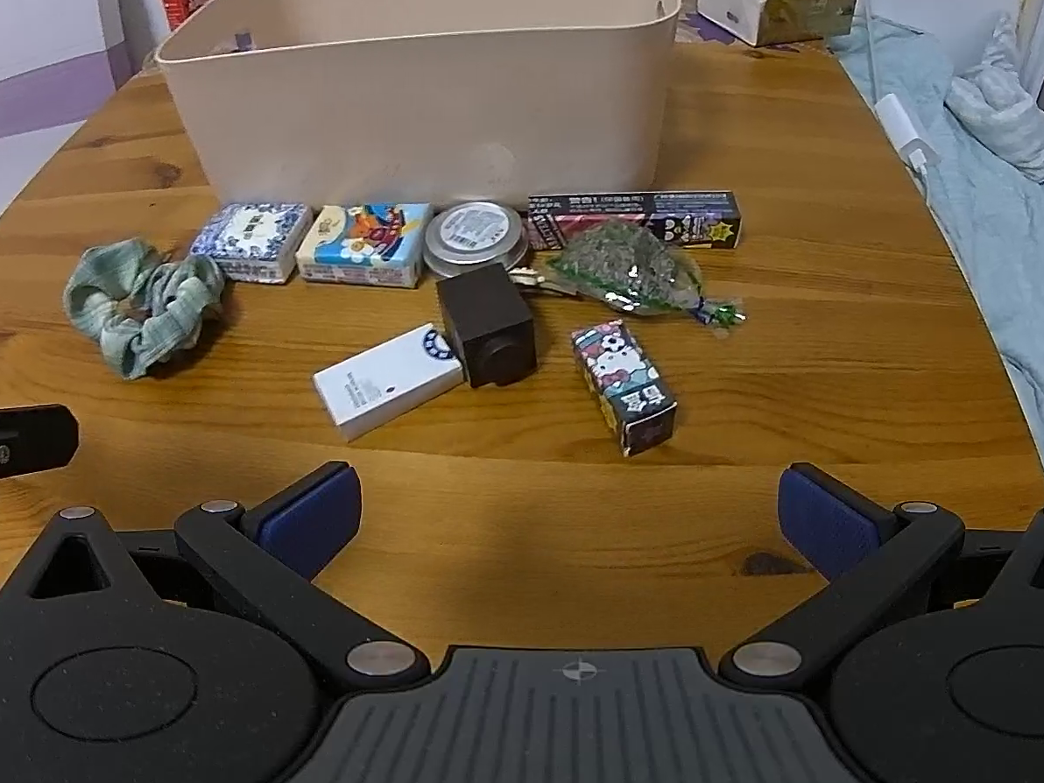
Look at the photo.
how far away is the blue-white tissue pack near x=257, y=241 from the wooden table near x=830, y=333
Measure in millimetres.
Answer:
303 mm.
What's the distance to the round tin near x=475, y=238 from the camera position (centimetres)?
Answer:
32.4 cm.
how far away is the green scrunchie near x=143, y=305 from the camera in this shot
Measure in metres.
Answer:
0.298 m.
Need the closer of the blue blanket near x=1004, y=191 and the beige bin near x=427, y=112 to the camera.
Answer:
The beige bin.
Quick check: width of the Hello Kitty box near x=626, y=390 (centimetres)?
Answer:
2.7 cm.
